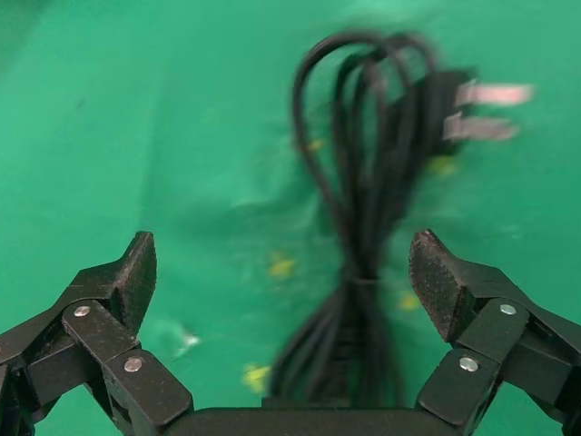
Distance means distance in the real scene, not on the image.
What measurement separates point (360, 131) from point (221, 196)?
77 millimetres

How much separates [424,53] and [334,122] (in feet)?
0.16

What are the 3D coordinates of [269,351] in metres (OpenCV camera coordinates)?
(-0.012, 0.070, 0.207)

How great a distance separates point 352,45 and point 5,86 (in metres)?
0.21

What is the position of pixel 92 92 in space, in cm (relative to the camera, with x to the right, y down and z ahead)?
(-11.5, -7.3, 22.0)

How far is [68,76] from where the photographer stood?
0.733ft

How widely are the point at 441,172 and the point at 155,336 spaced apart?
175 millimetres

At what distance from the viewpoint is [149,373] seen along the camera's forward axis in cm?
8.0

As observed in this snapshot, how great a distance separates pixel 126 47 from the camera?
21.4cm

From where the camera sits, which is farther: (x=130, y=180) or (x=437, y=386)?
(x=130, y=180)

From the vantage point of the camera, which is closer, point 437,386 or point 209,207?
point 437,386

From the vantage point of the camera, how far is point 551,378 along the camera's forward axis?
0.10 metres

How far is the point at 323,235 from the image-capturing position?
19.7cm

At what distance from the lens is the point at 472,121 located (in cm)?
18.0

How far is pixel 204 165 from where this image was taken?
208mm

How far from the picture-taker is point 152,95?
0.696ft

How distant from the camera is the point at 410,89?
0.18 m

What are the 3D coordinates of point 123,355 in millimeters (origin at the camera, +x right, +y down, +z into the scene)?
(-37, 31, 85)

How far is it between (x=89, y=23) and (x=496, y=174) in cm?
22.9

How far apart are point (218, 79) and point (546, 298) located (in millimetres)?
185
